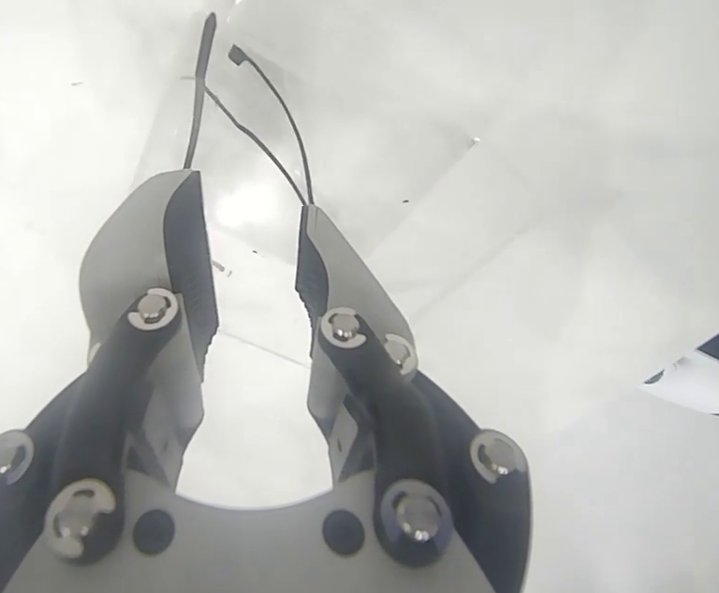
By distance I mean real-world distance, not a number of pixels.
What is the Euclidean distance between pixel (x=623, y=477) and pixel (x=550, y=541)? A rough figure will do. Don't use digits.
Sixty-two centimetres
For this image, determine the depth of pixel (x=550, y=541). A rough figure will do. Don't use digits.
Two hundred twenty-eight centimetres
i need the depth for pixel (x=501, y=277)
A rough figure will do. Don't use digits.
Nineteen centimetres
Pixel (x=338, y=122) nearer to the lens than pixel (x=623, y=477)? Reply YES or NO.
YES
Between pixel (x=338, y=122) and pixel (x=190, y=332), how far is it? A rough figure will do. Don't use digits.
Nine centimetres
